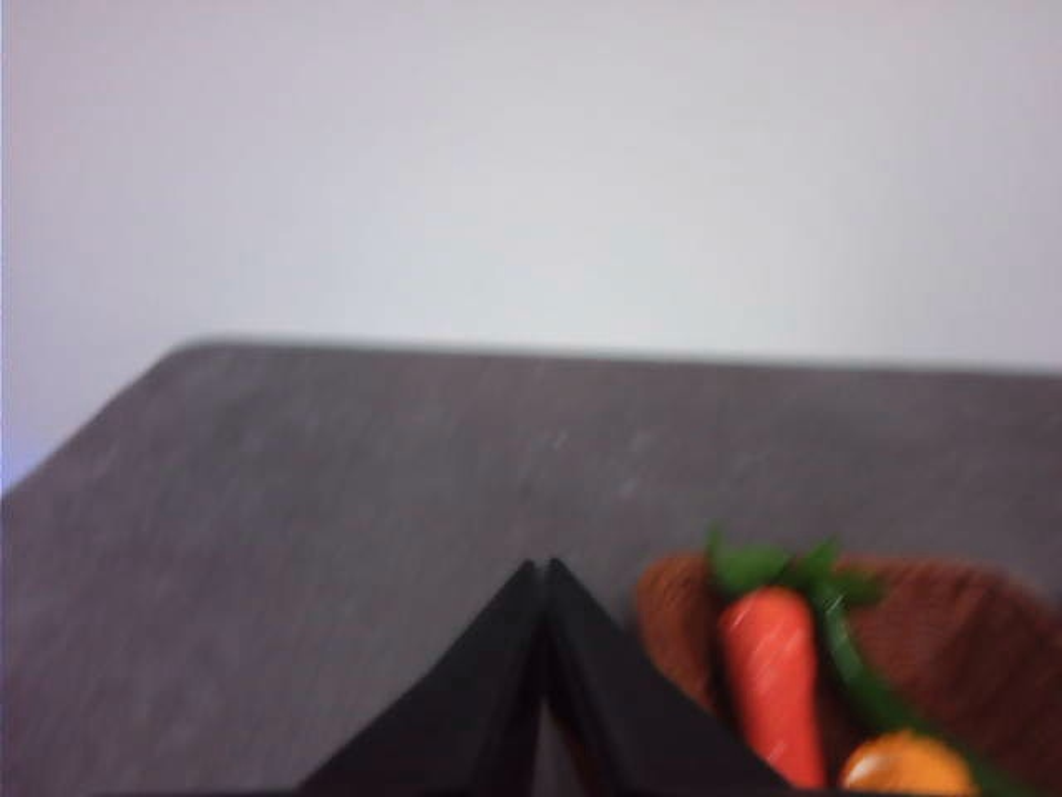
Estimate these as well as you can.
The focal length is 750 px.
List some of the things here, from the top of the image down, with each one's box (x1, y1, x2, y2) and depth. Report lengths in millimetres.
brown bowl: [636, 553, 1062, 795]; 379 mm
green chili pepper: [808, 584, 1040, 797]; 339 mm
red carrot: [719, 586, 825, 789]; 328 mm
orange fruit: [840, 731, 977, 797]; 284 mm

